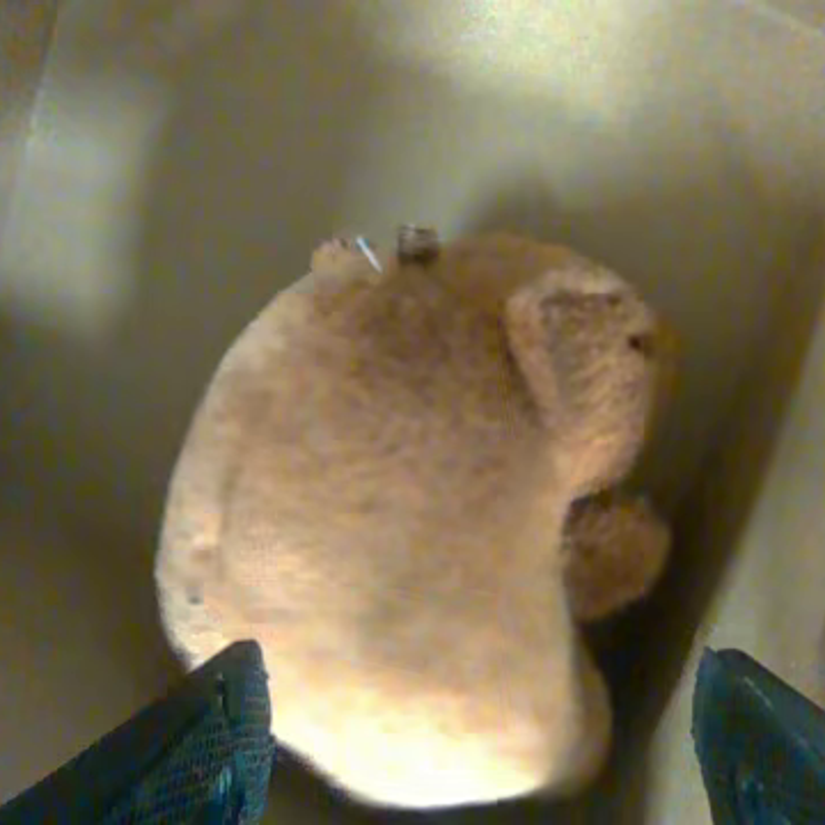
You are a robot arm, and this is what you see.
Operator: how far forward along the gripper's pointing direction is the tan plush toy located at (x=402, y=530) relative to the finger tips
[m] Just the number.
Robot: 0.037
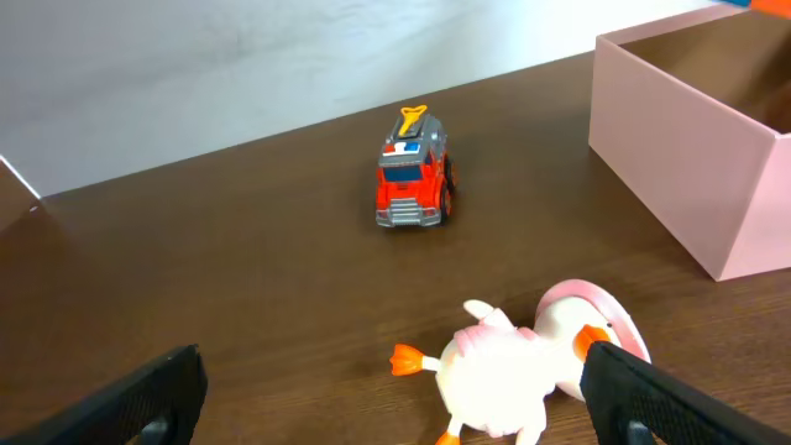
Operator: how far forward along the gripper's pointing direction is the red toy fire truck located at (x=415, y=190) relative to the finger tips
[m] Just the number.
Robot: 0.233
